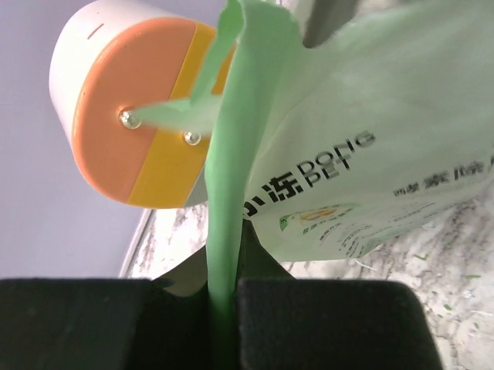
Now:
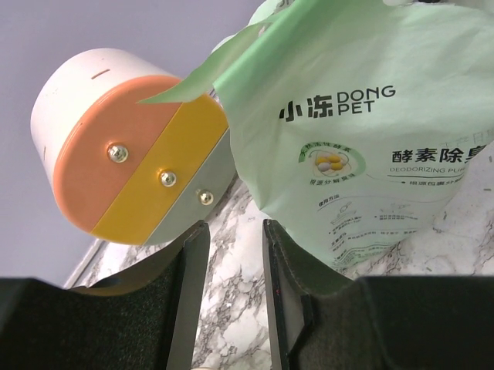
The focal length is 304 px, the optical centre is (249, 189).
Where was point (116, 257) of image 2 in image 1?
[167, 218]
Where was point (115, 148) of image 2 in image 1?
[126, 114]
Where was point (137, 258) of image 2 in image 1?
[187, 217]
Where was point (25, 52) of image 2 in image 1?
[26, 23]
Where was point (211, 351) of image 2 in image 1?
hidden
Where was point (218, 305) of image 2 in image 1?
hidden
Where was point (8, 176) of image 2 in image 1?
[51, 155]
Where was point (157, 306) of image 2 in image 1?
on the gripper
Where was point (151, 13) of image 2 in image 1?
out of view
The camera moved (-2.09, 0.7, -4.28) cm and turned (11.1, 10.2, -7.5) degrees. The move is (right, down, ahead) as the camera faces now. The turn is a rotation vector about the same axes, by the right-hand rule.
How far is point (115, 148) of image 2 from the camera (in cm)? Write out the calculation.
In image 1: (126, 114)
Lens distortion: small
With the camera's turn undone = (126, 114) rotated by (-11.1, -10.2, 7.5) degrees = (71, 151)
Shift in x = 71 - 115 = -44 px
Pixels from centre = 71 - 249 = -178 px
Depth = (focal length · move right - pixels from centre · move ahead) / shift = (304 · (-2.09) - (-178) · (-4.28)) / (-44) = (-635.36 - 761.84) / (-44) = -1397.2 / (-44) = 31.8 cm
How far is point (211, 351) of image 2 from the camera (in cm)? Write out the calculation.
In image 1: hidden, so can't triangulate
Depth by eye ≈ 42.7 cm
